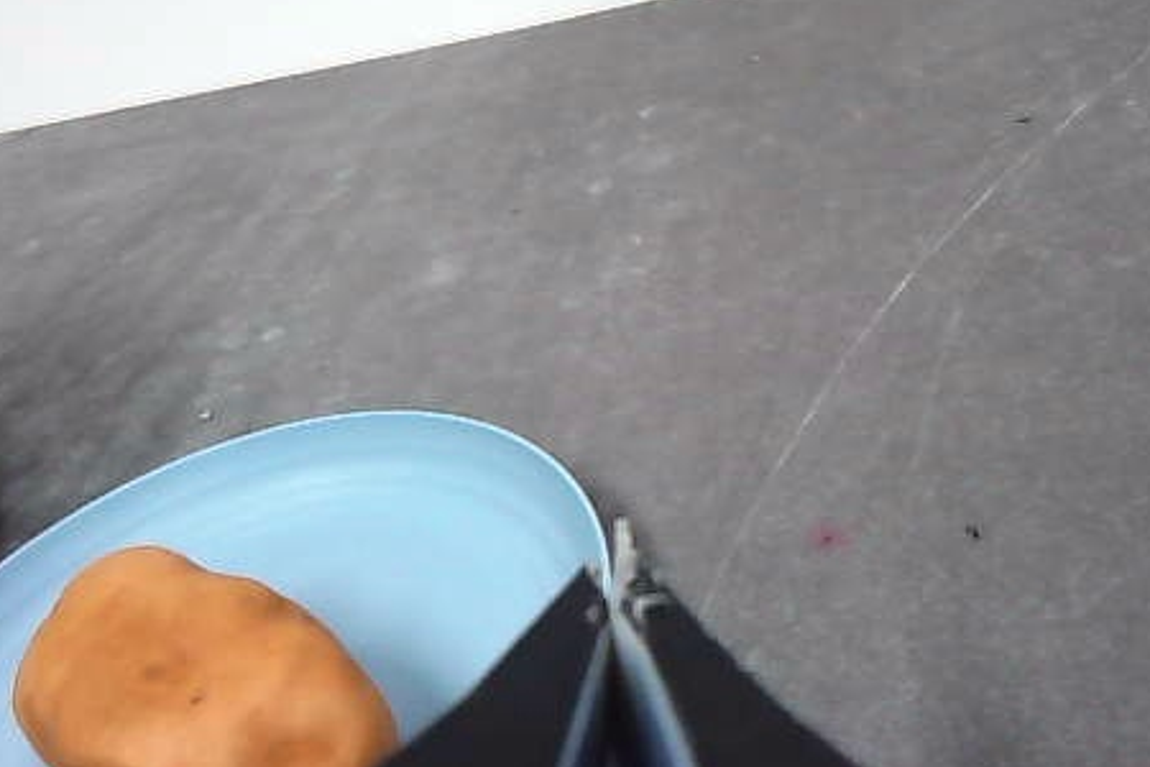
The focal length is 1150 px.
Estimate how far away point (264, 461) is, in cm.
36.3
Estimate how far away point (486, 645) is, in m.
0.298
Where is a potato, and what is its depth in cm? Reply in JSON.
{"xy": [177, 686], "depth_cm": 23.8}
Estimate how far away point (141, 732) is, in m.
0.232
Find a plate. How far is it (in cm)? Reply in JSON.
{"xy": [428, 533], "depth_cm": 33.8}
